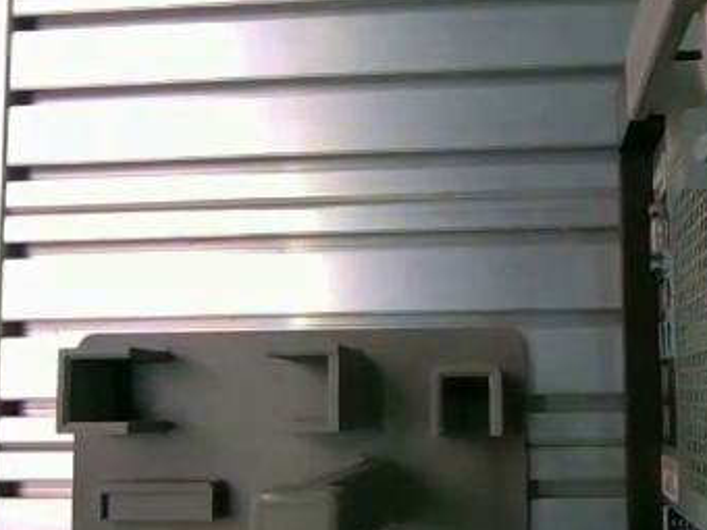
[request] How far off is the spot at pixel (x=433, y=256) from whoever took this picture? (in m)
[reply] 0.39 m.
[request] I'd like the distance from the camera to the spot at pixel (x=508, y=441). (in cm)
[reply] 37 cm.
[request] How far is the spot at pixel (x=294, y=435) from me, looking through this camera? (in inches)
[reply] 15 in.
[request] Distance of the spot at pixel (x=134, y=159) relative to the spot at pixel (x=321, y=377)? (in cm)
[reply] 15 cm.
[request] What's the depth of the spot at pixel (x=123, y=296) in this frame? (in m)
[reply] 0.43 m.
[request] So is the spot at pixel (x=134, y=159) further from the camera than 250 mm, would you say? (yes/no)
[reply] Yes.
